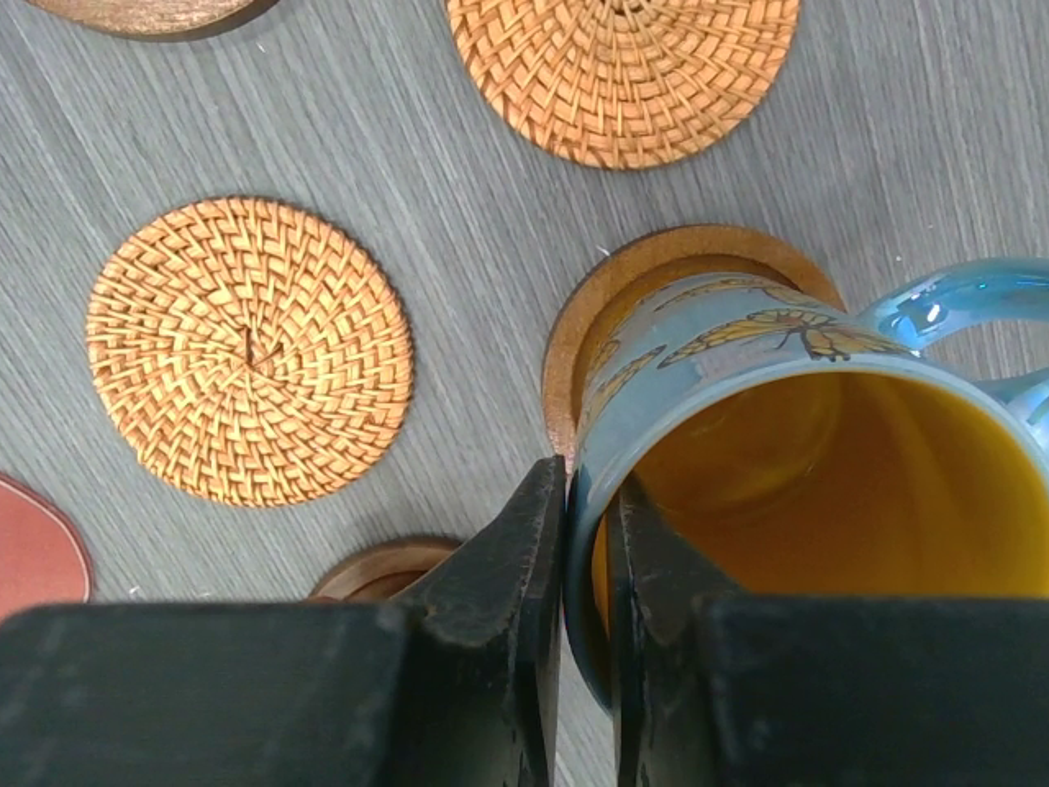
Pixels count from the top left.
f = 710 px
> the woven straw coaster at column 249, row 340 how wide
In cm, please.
10 cm
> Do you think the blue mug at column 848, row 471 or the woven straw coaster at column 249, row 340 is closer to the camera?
the blue mug
